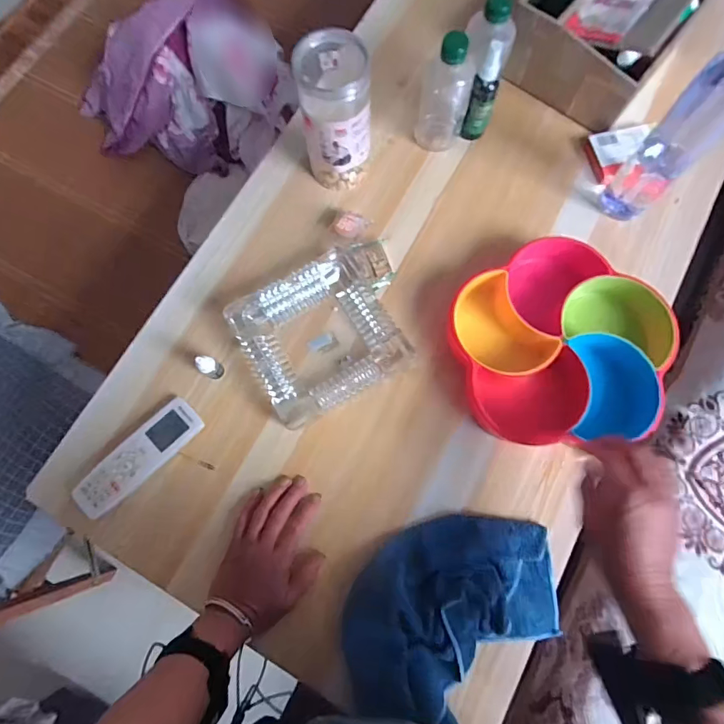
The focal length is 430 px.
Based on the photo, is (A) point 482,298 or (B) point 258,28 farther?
(B) point 258,28

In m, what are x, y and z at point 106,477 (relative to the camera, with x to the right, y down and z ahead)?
(-0.294, 0.132, 0.499)

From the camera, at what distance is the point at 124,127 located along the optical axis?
101.0cm

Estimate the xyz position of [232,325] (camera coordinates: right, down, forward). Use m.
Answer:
(-0.163, -0.046, 0.545)

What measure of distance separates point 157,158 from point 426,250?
827mm

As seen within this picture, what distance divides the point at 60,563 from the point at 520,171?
3.721 feet

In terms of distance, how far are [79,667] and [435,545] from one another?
1.122 m

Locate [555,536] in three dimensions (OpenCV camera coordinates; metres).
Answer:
(0.226, 0.204, 0.508)

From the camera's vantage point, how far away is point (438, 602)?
1.527 ft

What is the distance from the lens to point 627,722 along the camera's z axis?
1.180 feet

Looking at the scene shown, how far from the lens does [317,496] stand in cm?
51.7

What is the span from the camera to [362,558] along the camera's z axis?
50.0cm

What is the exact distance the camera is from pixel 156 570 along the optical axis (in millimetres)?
503

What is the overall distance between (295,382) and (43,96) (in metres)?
1.192

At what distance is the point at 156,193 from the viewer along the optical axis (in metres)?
1.055

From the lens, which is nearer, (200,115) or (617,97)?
(617,97)

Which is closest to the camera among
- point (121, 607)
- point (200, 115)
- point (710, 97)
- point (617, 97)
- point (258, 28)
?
point (710, 97)

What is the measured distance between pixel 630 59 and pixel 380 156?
0.350 metres

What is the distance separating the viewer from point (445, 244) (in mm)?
606

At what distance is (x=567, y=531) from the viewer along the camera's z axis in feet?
1.659

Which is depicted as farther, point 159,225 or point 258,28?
point 159,225

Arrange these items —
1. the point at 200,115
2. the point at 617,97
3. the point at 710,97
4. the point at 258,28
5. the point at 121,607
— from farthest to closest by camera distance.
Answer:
the point at 121,607 → the point at 200,115 → the point at 258,28 → the point at 617,97 → the point at 710,97

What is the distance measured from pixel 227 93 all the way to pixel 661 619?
1121 mm
